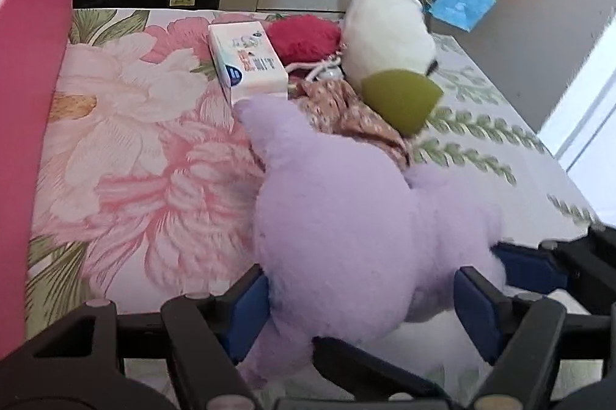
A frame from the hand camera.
[request] After rotating the image 180 degrees, would the green sponge be shown higher than the purple plush toy?
1. no
2. yes
[reply] 1
[request] Trimming the image upward from its lower edge, which of the green sponge or the purple plush toy is the last to be trimmed off?
1. the green sponge
2. the purple plush toy
[reply] 1
[request] Would the purple plush toy need a longer hook than the green sponge to pull it in to the camera?
1. yes
2. no
[reply] 2
[request] If this photo were printed on thin paper and viewed from the front, which side would the green sponge be on, left or right?
1. right
2. left
[reply] 1
[request] If you stood where the camera is, facing the same way, which way, left or right, would you turn your head to look straight at the green sponge?
1. right
2. left
[reply] 1
